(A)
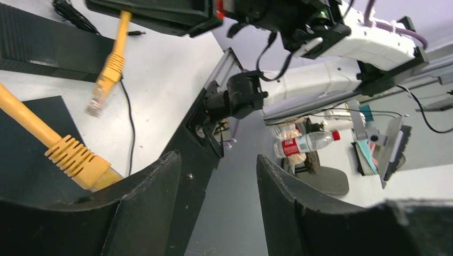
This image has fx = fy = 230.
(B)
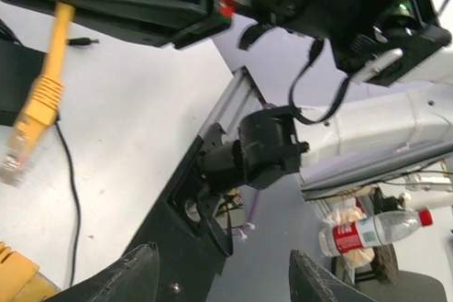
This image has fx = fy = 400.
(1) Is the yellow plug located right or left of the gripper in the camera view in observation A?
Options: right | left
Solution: left
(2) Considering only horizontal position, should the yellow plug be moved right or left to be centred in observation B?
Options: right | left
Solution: right
